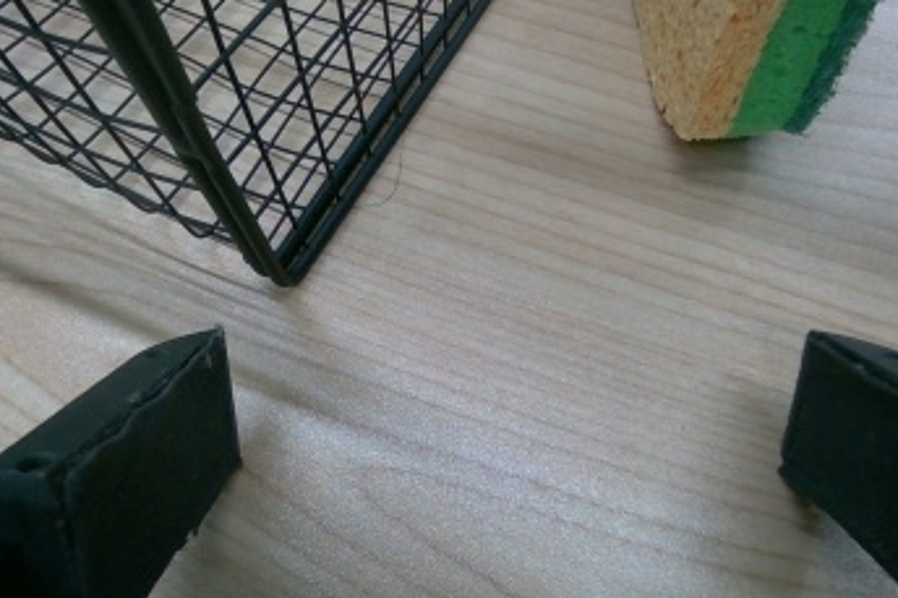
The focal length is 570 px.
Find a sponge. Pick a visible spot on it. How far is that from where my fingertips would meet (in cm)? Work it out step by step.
Where the fingertips would meet: pixel (502, 356), depth ≈ 11.2 cm
Sponge: pixel (745, 58), depth ≈ 10.2 cm
Ahead = object depth − fingertip depth = 10.2 − 11.2 = -1.0 cm
Right of the fingertips ≈ 4.3 cm
Down from the fingertips ≈ -5.4 cm
Straight-line distance = √(ahead² + right² + down²) = √((-1.0)² + 4.3² + (-5.4)²) = 7.0 cm
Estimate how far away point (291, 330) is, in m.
0.106
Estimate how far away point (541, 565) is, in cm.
8.7
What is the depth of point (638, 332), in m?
0.105
